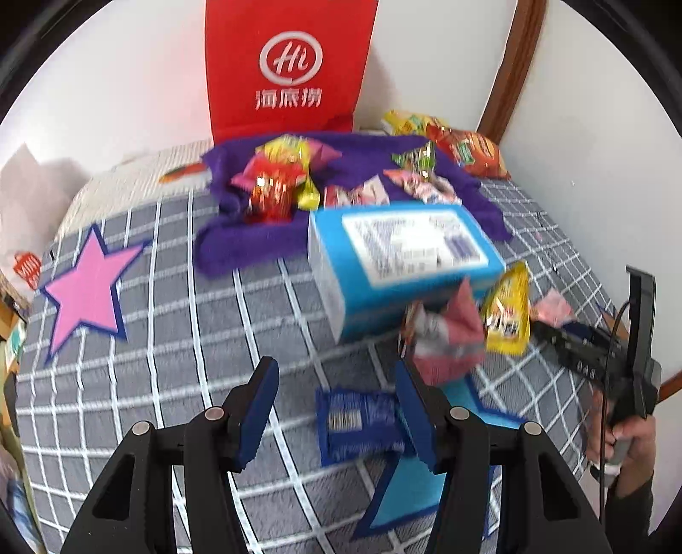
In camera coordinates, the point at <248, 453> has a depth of 69 mm.
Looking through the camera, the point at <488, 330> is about 202 mm away.
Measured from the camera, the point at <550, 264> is 301 mm away.
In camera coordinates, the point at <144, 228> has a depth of 234 mm.
